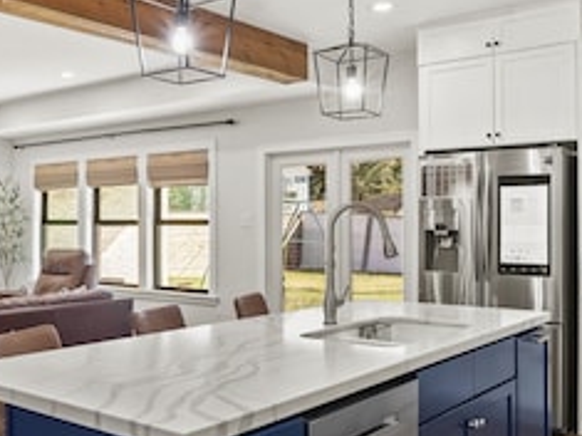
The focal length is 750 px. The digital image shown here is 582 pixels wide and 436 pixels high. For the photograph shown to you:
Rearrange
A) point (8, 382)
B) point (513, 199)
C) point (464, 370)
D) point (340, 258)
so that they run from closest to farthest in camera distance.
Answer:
point (8, 382), point (464, 370), point (513, 199), point (340, 258)

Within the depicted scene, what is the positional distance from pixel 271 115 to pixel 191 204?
1.41 metres

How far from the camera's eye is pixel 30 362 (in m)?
2.12

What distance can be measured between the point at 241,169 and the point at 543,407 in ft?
14.5

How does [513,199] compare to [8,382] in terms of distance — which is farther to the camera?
[513,199]

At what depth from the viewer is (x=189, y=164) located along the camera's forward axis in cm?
784

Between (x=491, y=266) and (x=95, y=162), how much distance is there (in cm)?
524

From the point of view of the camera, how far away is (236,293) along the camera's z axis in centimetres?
741

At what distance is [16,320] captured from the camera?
476 centimetres

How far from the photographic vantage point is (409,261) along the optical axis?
6215 mm

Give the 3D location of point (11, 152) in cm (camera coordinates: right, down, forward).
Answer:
(-373, -87, 950)

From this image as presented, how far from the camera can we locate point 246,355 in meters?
2.33

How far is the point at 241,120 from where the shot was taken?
7421 millimetres

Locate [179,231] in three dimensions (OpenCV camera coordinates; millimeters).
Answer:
(-1241, 146, 8044)

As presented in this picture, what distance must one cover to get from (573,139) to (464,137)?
666mm

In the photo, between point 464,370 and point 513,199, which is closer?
point 464,370

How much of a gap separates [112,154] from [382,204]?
3458mm

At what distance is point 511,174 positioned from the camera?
4986 millimetres

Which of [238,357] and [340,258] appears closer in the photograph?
[238,357]

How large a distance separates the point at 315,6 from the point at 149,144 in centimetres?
368

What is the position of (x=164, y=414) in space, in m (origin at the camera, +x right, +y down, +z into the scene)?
(-0.27, 0.42, 1.57)

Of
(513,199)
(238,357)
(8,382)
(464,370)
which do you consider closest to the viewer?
(8,382)

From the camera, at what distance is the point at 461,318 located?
3.35 meters
